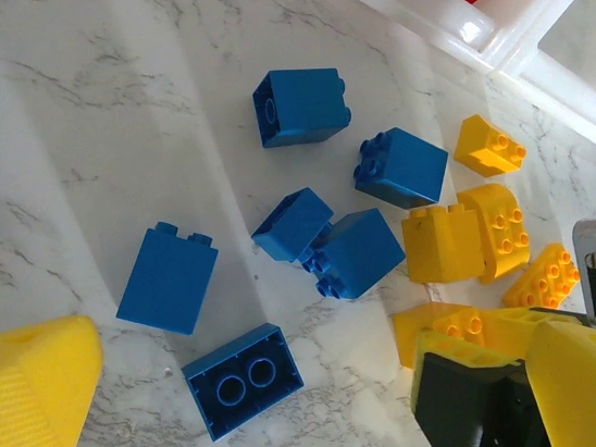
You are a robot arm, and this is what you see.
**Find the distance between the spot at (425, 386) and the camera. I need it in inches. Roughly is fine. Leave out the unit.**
8

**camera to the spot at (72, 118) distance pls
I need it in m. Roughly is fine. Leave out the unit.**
0.20

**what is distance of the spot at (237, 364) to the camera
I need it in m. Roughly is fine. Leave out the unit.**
0.20

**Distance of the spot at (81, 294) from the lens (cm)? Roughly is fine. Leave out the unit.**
20

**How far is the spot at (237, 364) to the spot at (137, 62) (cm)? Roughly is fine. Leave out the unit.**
16

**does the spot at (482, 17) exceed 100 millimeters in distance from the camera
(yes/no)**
Yes

